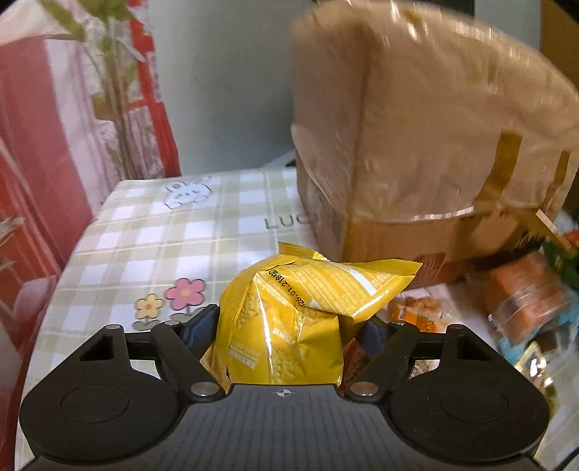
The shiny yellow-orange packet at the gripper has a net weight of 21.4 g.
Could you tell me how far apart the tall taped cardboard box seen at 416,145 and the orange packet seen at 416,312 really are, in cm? 12.8
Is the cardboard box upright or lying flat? Standing upright
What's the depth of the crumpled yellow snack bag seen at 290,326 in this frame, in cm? 11.3
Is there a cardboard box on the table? Yes, there is a cardboard box on the table.
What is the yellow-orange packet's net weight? 21.4 g
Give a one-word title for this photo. Snacks
